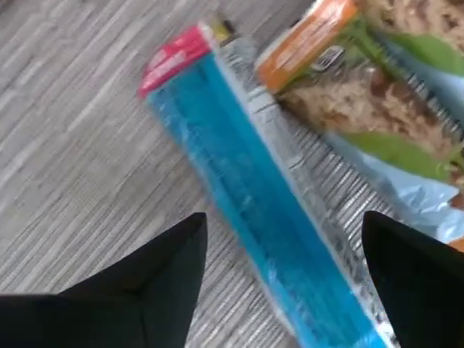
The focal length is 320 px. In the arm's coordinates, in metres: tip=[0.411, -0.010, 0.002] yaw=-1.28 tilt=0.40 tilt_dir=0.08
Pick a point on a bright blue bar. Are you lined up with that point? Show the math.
Bright blue bar: at (249, 218)
Spot straight below the gripper: (286, 224)
Error right in the picture ≈ -0.013 m
Error up in the picture ≈ 0.004 m
Picture right, in the arm's axes = (cos(yaw), sin(yaw)) = (cos(-1.28), sin(-1.28)) = (0.287, -0.958)
Picture up, in the arm's axes = (-sin(yaw), cos(yaw)) = (0.958, 0.287)
Move = error right · picture right + error up · picture up = -0.013 · (0.287, -0.958) + 0.004 · (0.958, 0.287) = (0.000, 0.014) m
Target = tip + move = (0.411, -0.010) + (0.000, 0.014) = (0.411, 0.004) m
Distance to move = √(0.000² + 0.014²) = 0.014 m
Lined up (within 0.02 m)? 0.014 < 0.02, so yes
